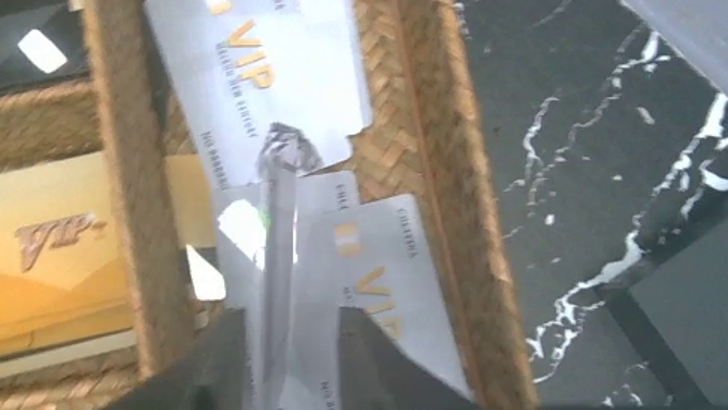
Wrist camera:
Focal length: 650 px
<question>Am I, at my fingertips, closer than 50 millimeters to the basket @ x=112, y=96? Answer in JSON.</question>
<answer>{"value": false}</answer>
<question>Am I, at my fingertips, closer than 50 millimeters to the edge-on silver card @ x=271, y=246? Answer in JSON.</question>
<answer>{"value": false}</answer>
